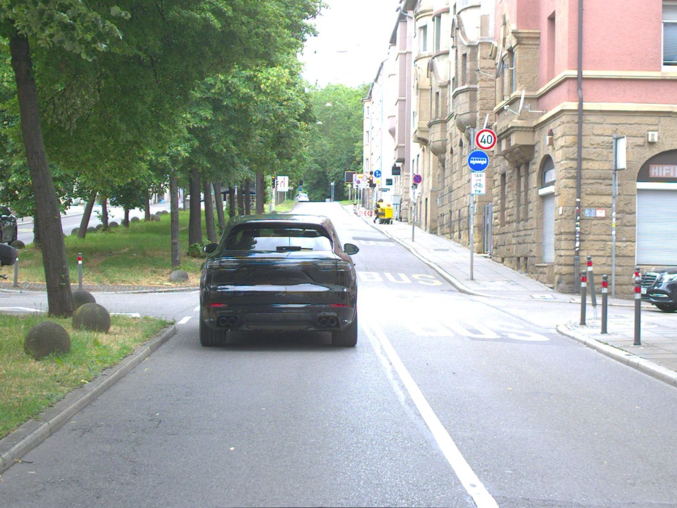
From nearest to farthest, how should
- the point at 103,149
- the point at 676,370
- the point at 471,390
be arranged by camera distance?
the point at 471,390
the point at 676,370
the point at 103,149

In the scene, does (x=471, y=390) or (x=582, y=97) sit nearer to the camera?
(x=471, y=390)

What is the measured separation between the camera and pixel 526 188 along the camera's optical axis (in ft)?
149

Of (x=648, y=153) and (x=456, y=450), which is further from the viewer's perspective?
(x=648, y=153)

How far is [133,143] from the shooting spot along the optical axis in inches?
886

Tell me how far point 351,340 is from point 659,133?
20805mm

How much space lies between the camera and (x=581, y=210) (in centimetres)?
3649

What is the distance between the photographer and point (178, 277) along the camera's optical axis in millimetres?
36758

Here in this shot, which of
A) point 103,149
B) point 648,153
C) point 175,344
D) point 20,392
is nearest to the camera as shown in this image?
point 20,392

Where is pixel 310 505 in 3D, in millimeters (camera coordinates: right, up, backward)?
(-153, -1380, -8019)

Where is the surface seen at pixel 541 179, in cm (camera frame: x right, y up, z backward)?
(604, 221, -4314)

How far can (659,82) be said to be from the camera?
1441 inches

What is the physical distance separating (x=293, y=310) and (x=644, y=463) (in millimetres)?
7626

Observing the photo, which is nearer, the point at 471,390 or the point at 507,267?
the point at 471,390

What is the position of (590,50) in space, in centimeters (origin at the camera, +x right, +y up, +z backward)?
(635, 510, -3662)

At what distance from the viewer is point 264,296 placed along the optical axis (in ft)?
55.9

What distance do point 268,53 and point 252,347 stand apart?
608 cm

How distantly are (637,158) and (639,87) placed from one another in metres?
2.00

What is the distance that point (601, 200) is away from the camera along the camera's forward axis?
3647cm

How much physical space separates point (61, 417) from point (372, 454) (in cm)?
257

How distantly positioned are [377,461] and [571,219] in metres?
28.5

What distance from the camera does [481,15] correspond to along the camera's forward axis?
185ft

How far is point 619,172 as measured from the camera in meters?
36.4
